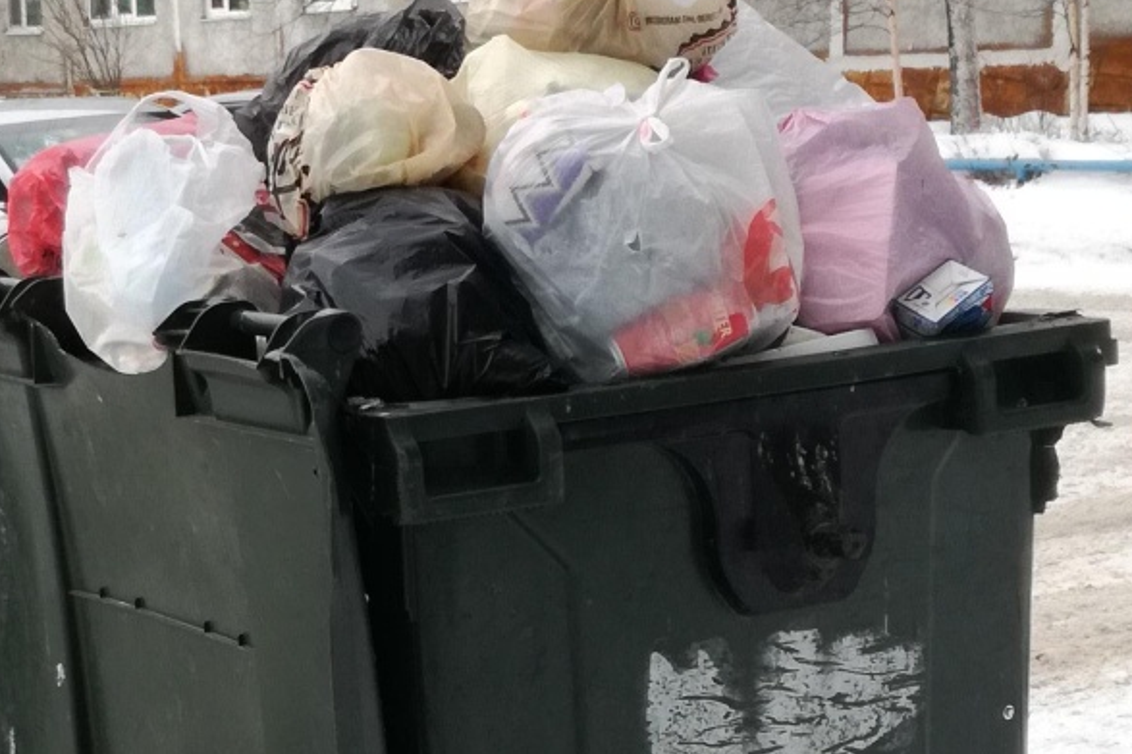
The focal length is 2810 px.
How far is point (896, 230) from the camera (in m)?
3.416
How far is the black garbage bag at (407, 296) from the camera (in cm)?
315.6
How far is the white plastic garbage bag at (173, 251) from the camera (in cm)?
345.9
